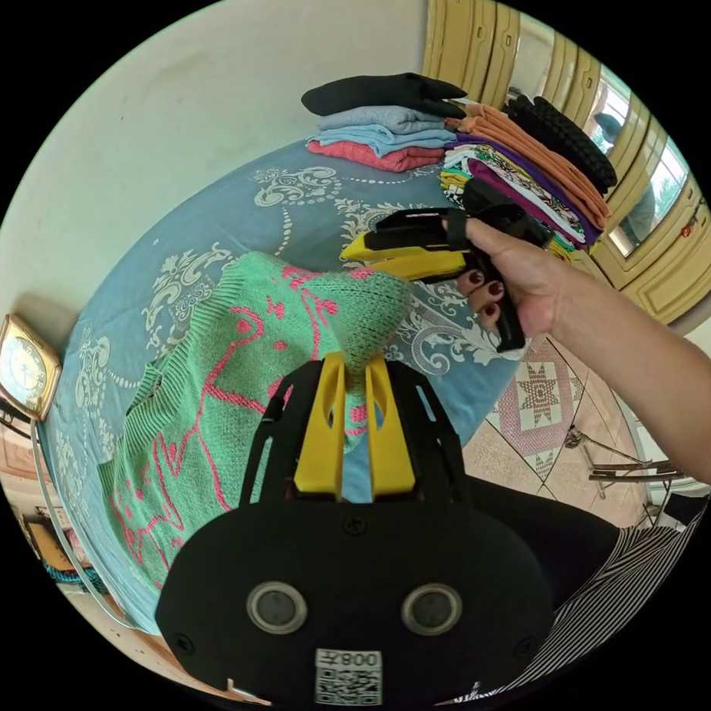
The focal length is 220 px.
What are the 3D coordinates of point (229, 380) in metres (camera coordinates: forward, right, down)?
(0.247, -0.161, 0.031)

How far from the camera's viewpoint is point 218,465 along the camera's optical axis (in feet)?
0.66

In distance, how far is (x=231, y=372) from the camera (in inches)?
10.00

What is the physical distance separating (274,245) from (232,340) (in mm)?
252

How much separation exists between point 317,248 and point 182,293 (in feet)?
1.07

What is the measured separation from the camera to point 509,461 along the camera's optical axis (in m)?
0.80

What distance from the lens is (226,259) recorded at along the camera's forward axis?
1.344 ft

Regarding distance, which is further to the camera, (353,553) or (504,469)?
(504,469)

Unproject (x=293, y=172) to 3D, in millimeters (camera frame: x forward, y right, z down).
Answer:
(526, -197, -588)

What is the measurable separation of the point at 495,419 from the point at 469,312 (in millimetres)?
780

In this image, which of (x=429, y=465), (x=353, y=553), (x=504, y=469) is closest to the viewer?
(x=353, y=553)

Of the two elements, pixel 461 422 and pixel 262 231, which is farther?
pixel 262 231

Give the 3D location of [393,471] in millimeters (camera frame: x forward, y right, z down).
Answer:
(65, 13, 38)

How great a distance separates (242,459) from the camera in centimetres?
19.7

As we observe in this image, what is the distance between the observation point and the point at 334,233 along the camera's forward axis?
0.42m

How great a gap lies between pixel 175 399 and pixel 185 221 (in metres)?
0.57

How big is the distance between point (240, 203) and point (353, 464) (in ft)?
2.31

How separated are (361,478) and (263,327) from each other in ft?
0.84

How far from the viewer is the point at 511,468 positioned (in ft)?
2.59

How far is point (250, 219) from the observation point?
45.1 centimetres

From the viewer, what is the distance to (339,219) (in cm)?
43.6

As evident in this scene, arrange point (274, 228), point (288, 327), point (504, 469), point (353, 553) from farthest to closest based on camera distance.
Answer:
point (504, 469), point (274, 228), point (288, 327), point (353, 553)

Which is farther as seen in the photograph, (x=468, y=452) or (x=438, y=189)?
(x=468, y=452)
